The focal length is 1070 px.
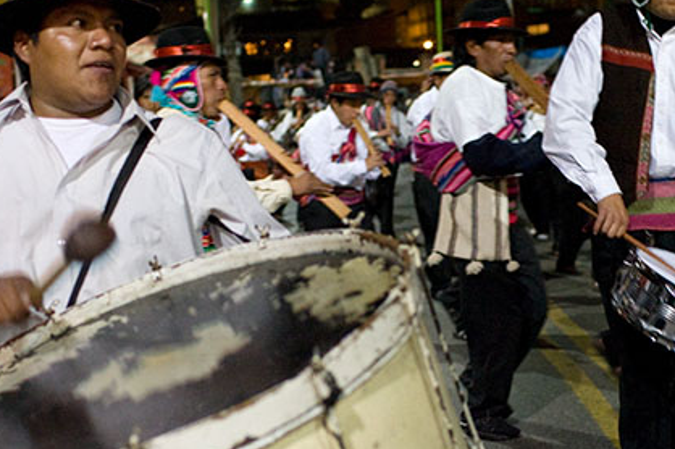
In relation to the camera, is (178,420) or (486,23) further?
(486,23)

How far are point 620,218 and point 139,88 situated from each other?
4.65 meters

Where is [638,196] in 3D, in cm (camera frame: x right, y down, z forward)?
(115, -11, 406)

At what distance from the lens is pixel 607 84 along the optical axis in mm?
4086

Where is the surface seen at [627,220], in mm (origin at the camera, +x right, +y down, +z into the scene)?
(1070, -15, 3938)

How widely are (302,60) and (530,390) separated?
50.0 metres

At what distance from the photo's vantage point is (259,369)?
8.33ft

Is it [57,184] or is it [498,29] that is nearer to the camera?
[57,184]

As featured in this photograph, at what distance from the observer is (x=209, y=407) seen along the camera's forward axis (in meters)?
2.50

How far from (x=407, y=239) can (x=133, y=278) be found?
789 mm

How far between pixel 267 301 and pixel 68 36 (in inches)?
35.5

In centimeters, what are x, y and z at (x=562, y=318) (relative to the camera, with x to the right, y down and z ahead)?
(182, 76, 863)

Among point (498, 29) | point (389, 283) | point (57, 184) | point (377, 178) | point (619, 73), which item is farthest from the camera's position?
point (377, 178)

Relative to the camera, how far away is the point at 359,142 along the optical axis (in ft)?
33.9

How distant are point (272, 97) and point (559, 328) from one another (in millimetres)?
32749

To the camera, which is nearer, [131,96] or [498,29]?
[131,96]

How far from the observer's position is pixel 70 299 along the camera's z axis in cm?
268

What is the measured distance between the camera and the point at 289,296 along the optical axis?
2.49 m

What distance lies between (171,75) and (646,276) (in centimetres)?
348

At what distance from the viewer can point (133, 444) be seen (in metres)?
1.62

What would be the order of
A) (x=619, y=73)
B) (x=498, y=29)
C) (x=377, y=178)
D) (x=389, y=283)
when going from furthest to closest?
(x=377, y=178) → (x=498, y=29) → (x=619, y=73) → (x=389, y=283)

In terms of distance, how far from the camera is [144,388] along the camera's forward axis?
247cm

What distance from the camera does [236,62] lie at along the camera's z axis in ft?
116
